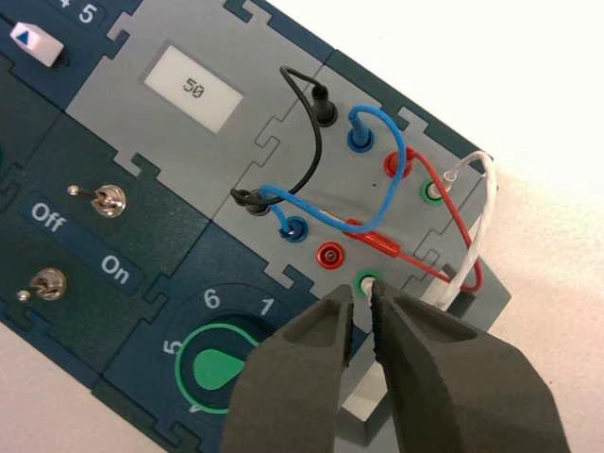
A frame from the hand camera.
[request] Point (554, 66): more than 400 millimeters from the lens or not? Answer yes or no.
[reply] no
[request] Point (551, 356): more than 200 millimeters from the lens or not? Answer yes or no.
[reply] yes
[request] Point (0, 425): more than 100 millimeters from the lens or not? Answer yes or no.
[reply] yes
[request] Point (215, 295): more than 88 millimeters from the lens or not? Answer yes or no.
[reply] yes
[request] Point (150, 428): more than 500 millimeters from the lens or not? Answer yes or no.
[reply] no
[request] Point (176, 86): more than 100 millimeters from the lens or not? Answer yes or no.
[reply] yes
